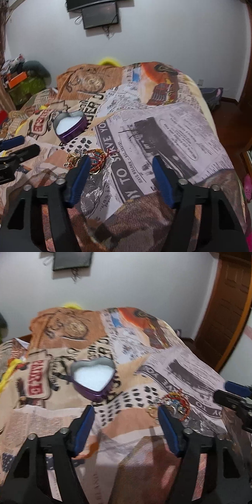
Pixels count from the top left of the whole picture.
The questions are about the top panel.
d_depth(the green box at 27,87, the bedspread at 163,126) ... 841 mm
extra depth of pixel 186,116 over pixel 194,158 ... 96 mm
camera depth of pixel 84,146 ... 220 mm
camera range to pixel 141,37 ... 1060 mm
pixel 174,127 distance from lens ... 268 mm
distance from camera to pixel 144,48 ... 1147 mm
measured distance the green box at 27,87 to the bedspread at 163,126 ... 1694 mm
